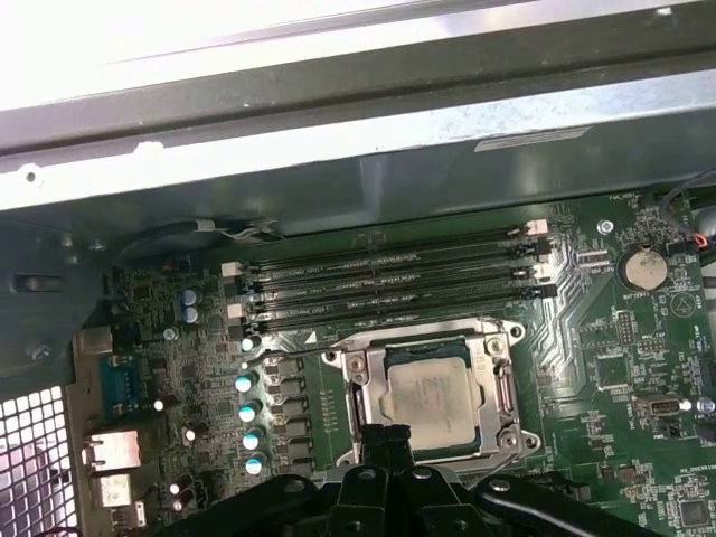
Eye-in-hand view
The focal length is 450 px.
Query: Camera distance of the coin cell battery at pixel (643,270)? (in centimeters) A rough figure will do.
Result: About 22 cm.
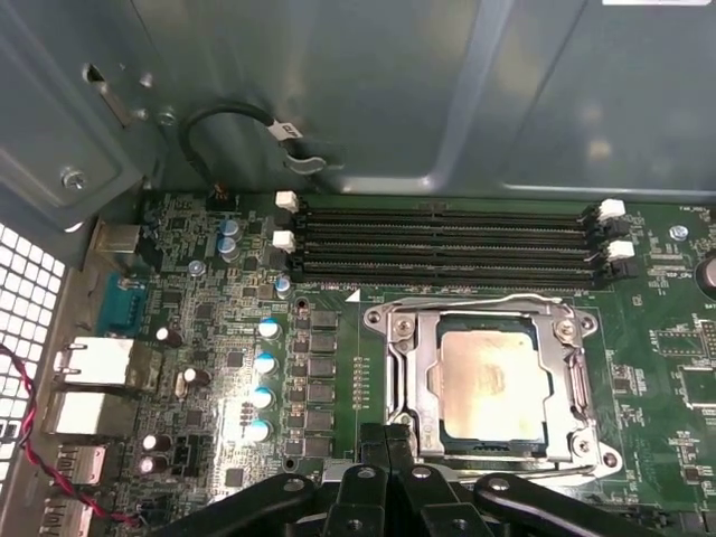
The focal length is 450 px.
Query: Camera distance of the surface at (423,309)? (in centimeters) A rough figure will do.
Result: About 19 cm.
